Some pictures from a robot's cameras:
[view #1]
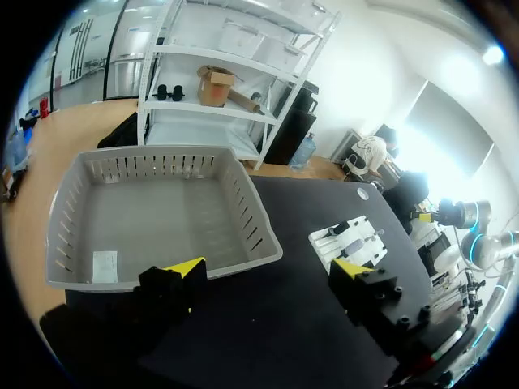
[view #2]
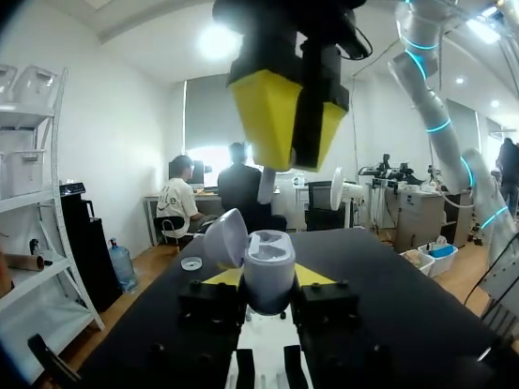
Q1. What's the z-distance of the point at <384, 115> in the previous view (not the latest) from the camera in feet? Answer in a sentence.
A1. Judging by eye, the point at <384, 115> in the previous view (not the latest) is 7.2 feet from the camera.

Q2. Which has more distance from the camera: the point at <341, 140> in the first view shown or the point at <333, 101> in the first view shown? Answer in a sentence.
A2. Of the point at <333, 101> in the first view shown and the point at <341, 140> in the first view shown, the camera is farther from the point at <341, 140> in the first view shown.

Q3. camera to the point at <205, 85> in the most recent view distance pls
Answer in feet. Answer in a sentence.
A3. Judging by eye, the point at <205, 85> in the most recent view is 8.9 feet from the camera.

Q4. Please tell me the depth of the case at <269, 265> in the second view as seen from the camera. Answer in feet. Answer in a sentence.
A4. The distance from the camera to the case at <269, 265> in the second view is 0.3 feet.

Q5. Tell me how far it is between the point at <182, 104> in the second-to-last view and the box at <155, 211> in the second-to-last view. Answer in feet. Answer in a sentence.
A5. The distance from the point at <182, 104> in the second-to-last view to the box at <155, 211> in the second-to-last view is 3.4 feet.

